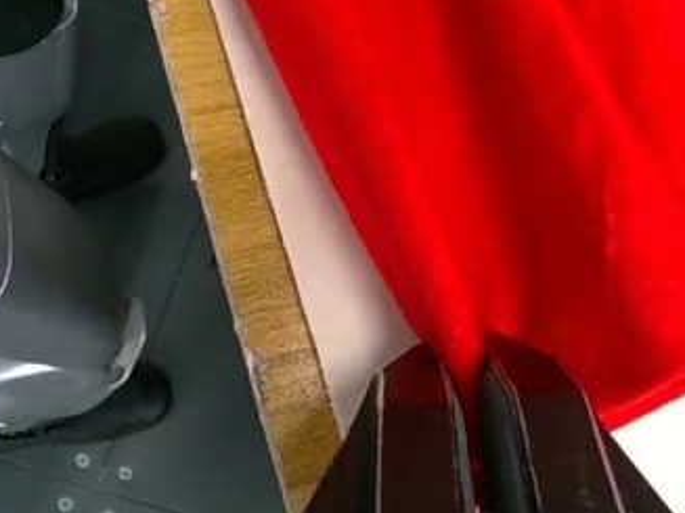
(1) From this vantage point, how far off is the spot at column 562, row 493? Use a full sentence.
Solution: From the viewpoint of this photo, the spot at column 562, row 493 is 6.5 cm away.
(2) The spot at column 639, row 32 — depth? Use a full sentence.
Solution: Measured from the camera, the spot at column 639, row 32 is 11.4 cm away.
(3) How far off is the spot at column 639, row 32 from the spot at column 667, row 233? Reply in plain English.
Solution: Straight-line distance, the spot at column 667, row 233 to the spot at column 639, row 32: 3.2 cm.
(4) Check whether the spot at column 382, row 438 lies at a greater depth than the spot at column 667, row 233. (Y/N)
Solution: N
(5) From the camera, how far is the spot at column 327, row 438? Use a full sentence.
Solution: The picture puts the spot at column 327, row 438 at a depth of 10.4 cm.
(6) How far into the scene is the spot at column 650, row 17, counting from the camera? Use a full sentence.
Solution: The camera depth at the spot at column 650, row 17 is 11.5 cm.
